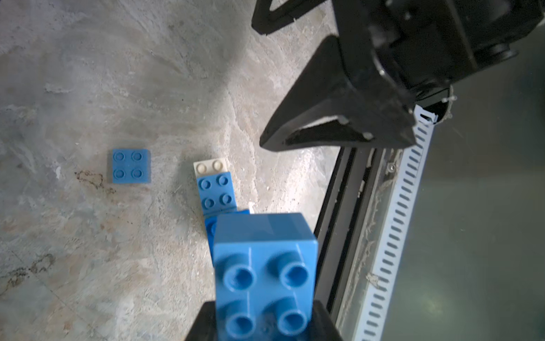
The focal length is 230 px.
Which is closer to where the photo was taken from, point (x=345, y=229) or point (x=301, y=80)?
=> Point (x=301, y=80).
Which is closer to where the photo was taken from, point (x=59, y=255) or point (x=427, y=301)?
=> Point (x=59, y=255).
Which is closer to where the photo was taken from, point (x=117, y=151) or point (x=223, y=91)?
=> Point (x=117, y=151).
How far would I have to move to get from point (x=59, y=255) to point (x=301, y=80) in a straight line? A rough figure will do.
=> ~274 mm.
Report the depth value at point (x=103, y=45). A rough figure will do.
=> ~247 mm.
